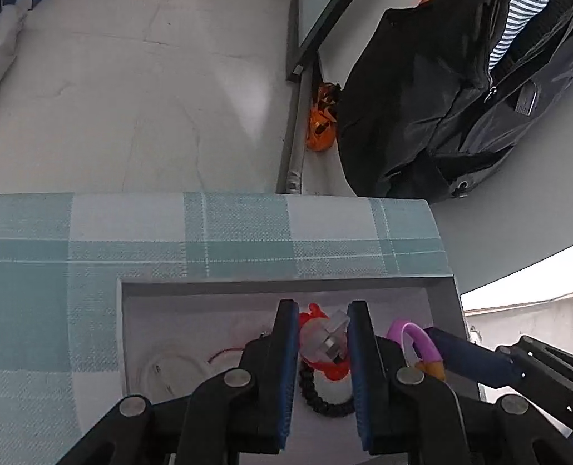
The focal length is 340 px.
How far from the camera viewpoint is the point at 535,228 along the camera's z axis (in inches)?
13.69

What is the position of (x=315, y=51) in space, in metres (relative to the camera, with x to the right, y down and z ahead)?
(0.071, -0.506, 0.865)

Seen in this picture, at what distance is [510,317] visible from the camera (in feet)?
3.245

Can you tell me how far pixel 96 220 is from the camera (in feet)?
0.584

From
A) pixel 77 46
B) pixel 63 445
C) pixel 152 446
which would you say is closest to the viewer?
pixel 152 446

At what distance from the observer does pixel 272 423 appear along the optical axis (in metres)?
0.067

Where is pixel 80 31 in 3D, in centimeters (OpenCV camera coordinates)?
(-61.7, -57.3, 73.6)

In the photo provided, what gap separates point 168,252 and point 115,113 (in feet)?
2.196

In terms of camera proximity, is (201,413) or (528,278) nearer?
(201,413)

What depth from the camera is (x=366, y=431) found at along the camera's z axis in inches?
2.62

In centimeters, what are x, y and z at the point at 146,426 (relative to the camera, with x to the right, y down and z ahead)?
(-3.2, 4.2, 6.2)

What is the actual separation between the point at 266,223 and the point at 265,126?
0.688 meters

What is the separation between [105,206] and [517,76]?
39.0cm

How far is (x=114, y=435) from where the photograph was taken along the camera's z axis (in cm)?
5.7

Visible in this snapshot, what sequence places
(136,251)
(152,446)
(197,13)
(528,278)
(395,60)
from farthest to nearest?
(197,13)
(528,278)
(395,60)
(136,251)
(152,446)

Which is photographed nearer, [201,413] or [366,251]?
[201,413]

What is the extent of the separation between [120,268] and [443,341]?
0.573ft

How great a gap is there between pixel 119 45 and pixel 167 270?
0.896 metres

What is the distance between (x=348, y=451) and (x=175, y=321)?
131mm

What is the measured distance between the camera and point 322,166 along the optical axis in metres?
0.859

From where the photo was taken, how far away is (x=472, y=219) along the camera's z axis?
17.66 inches

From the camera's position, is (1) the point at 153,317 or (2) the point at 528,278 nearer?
(1) the point at 153,317

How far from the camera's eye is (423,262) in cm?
27.0
